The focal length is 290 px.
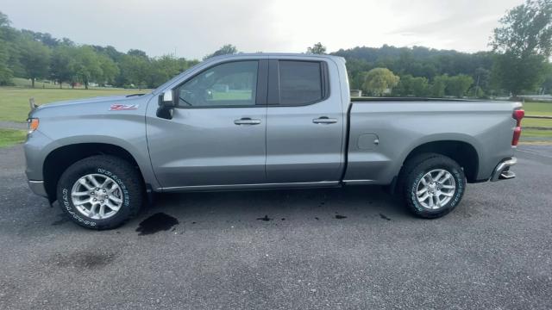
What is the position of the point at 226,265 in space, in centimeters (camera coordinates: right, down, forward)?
(-45, 101, 267)

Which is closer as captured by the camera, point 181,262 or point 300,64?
point 181,262

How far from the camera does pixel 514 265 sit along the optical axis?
2.69 metres

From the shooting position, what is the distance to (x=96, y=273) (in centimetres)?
256

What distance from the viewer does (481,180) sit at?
3.70m

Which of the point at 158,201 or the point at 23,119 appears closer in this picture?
the point at 158,201

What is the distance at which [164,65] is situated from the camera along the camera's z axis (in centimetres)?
4234

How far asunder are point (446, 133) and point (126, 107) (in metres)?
3.63

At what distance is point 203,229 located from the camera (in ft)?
11.0

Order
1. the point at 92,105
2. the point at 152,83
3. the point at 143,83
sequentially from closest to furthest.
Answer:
the point at 92,105, the point at 152,83, the point at 143,83

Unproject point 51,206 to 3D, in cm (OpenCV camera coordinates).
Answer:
(-281, 64, 365)

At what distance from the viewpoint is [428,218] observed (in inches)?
143

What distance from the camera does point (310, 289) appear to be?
2350 millimetres

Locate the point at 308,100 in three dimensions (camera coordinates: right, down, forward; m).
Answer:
(0.37, -0.62, 3.33)

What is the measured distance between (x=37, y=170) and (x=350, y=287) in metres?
3.37

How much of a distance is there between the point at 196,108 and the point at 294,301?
7.05 ft

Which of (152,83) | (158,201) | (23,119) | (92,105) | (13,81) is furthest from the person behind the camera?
(13,81)

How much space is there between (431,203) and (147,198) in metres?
3.51

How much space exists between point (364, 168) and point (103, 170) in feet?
9.70

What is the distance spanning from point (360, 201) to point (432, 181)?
39.5 inches

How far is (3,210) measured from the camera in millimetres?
3775

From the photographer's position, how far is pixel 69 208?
324 cm

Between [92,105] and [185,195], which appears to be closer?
[92,105]
